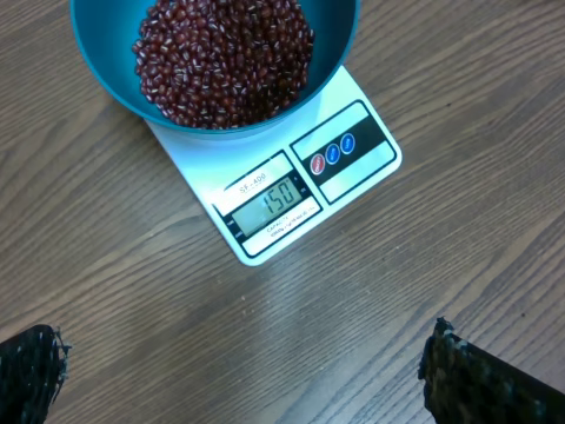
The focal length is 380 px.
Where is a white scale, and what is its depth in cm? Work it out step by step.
Position in the image: (274, 178)
Opposite edges: (198, 197), (361, 88)
Apparent span = √((361 - 198)² + (197 - 88)²) = 196 px
Real span ≈ 15.2 cm
Depth = focal length × real span / apparent span = 380 × 15.2 / 196 = 29.5 cm
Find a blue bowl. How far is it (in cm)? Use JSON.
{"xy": [107, 19], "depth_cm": 24.9}
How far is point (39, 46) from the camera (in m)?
0.323
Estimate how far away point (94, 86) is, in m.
0.318
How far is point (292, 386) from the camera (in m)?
0.290
